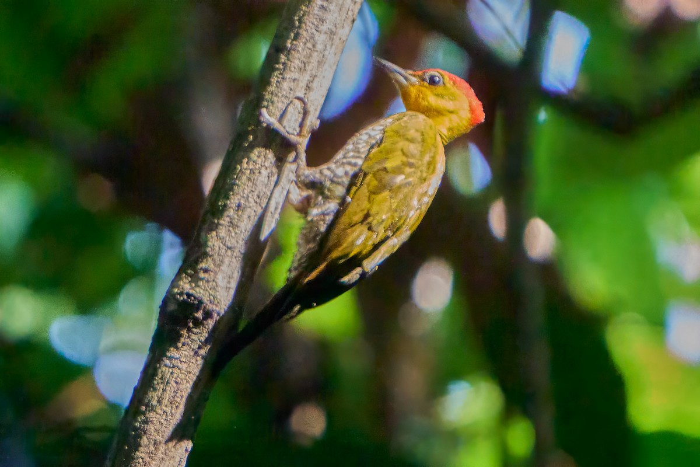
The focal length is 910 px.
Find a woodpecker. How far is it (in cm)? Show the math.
Position in the image: (368, 190)
Endpoints: (231, 355), (454, 76)
Size in the image = √((454 − 231)² + (355 − 76)²) = 357 px
Physical size ≈ 16.5 cm
Distance from the camera = focal length × physical size / size in the image = 910 × 16.5 / 357 = 42.1 cm
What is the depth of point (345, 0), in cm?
38.3
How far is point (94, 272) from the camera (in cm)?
49.3
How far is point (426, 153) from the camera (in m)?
0.438
